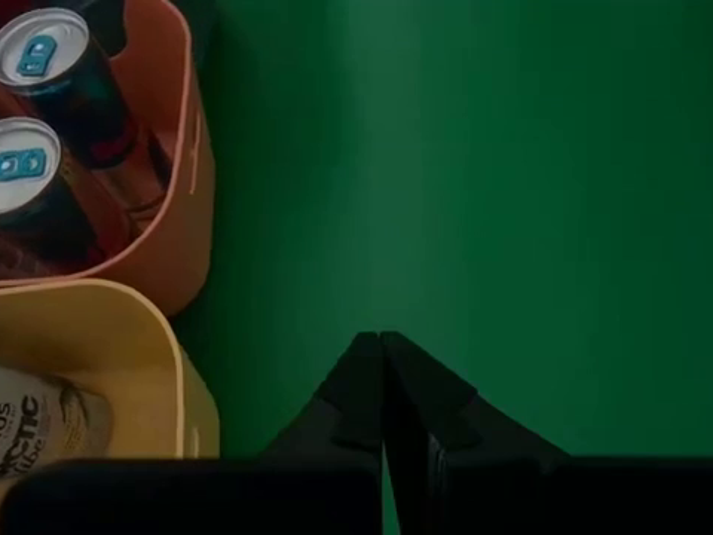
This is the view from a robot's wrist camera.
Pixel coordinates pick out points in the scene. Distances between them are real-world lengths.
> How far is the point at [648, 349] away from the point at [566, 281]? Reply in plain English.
Close to 6.1 centimetres.
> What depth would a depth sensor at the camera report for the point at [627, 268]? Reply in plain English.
32.1 centimetres.
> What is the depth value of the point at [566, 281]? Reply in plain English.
It's 31.8 centimetres away.
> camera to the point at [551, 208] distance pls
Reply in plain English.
It's 33.9 centimetres away.
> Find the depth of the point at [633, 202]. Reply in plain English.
About 34.0 centimetres from the camera.
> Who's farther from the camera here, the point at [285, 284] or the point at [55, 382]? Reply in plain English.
That would be the point at [285, 284].
